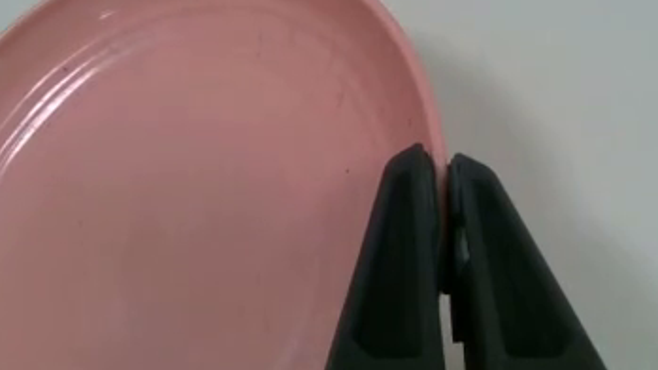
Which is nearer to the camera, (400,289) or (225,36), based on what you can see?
(400,289)

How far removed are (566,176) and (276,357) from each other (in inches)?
3.56

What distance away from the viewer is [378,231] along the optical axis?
0.333ft

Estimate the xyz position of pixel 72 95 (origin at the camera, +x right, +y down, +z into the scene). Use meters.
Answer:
(-0.075, -0.026, 0.192)

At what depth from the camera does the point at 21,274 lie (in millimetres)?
180

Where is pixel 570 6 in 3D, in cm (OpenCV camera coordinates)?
(7.8, -5.8, 19.3)

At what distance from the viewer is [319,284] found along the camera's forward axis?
13.9 centimetres

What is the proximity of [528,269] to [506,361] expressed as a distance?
0.02 m

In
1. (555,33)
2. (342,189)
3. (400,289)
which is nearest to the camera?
(400,289)

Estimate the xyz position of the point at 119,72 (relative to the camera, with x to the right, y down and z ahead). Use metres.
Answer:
(-0.060, -0.032, 0.187)

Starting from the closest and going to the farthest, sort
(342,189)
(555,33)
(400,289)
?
(400,289) → (342,189) → (555,33)

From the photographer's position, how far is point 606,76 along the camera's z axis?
17.7 cm

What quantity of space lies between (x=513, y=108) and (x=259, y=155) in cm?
7.6

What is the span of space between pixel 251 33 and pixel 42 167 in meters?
0.07

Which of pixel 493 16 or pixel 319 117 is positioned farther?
pixel 493 16

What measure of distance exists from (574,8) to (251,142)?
0.369 feet

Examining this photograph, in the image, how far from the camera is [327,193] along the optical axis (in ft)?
0.48

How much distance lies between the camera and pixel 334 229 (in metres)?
0.14

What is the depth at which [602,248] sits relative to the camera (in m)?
0.15

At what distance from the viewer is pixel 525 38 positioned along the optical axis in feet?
0.62

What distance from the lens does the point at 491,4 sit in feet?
0.65

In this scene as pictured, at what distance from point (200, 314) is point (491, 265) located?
85 mm

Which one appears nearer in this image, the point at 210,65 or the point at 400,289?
the point at 400,289
